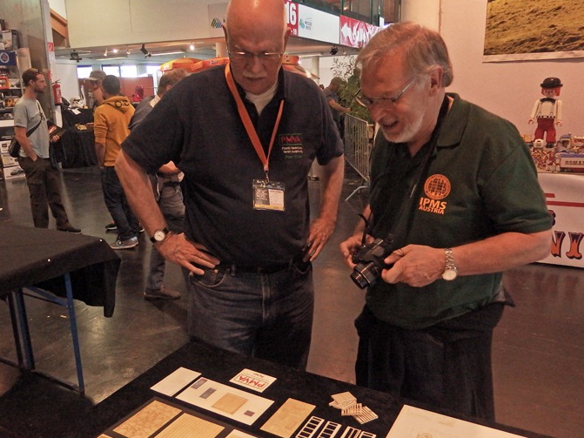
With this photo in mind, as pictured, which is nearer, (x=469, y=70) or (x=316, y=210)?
(x=469, y=70)

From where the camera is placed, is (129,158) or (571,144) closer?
(129,158)

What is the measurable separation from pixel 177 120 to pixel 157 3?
11756mm

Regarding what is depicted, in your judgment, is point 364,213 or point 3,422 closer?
point 364,213

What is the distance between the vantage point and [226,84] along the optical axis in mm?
1512

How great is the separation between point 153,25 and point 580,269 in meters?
11.1

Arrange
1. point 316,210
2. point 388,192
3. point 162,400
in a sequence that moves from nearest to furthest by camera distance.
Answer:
point 162,400, point 388,192, point 316,210

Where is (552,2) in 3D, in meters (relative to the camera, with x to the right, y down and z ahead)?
(2.22, -1.85, 4.13)

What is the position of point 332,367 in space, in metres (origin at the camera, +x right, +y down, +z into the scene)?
(0.23, 0.84, 2.72)

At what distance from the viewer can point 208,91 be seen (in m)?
1.50

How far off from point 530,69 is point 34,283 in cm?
431

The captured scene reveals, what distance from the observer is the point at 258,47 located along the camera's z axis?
1.36 meters

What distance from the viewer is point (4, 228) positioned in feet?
8.33

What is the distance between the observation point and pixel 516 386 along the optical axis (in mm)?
2538

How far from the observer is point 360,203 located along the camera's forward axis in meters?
6.59

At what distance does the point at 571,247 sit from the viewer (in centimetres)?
419

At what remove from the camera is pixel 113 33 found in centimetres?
1245

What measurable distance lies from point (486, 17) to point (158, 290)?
3697 millimetres

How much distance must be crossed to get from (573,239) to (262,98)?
3.66 meters

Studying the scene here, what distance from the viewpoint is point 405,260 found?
1145 millimetres

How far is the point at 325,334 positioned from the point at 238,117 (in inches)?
77.1

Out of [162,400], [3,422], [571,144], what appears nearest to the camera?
[162,400]

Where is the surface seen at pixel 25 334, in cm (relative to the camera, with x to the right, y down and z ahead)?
(-147, 64, 263)
